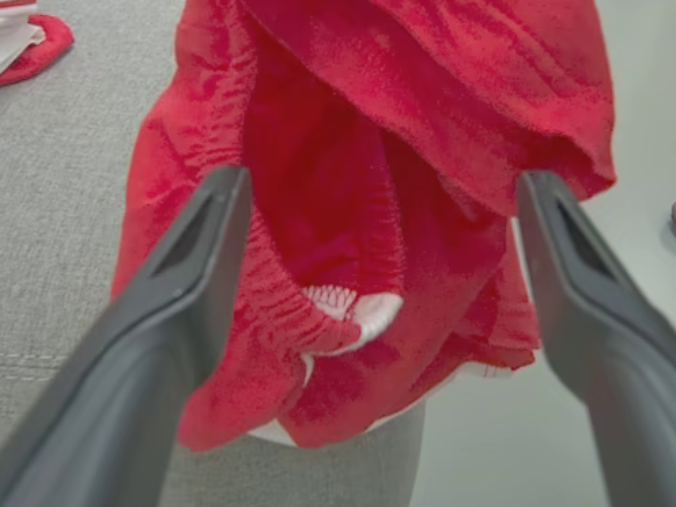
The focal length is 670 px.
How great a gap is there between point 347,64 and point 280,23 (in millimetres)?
15

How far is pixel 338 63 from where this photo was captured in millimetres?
128

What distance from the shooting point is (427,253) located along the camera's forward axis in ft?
0.565

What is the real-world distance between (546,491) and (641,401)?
599 mm

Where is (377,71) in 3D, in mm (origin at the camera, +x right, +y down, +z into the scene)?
(8, -36, 131)

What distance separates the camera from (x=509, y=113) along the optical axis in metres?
0.132

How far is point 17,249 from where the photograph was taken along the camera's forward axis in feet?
0.993

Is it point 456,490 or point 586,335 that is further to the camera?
point 456,490

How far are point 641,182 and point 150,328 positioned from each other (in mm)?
995

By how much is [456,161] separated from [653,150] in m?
1.007

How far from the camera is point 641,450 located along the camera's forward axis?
67mm

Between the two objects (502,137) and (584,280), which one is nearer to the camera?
(584,280)

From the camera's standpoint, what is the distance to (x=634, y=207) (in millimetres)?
913

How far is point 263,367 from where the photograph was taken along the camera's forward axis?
17.1cm

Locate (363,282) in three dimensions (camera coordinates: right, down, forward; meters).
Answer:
(0.007, 0.007, 0.172)

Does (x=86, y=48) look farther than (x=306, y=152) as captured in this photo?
Yes

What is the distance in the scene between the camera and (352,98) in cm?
12.9
